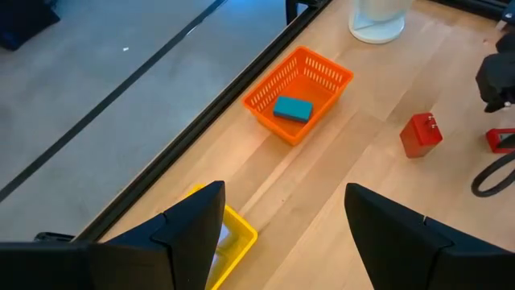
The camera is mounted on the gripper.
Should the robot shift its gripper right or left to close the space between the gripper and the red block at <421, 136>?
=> right
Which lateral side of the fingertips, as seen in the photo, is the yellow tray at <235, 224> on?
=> left
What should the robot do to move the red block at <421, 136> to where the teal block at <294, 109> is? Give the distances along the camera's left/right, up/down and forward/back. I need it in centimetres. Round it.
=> left by 16, up by 5, forward by 8
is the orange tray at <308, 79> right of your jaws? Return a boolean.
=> True
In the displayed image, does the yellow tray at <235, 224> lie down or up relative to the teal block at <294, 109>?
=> down
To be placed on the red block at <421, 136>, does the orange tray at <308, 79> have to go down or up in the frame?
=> down
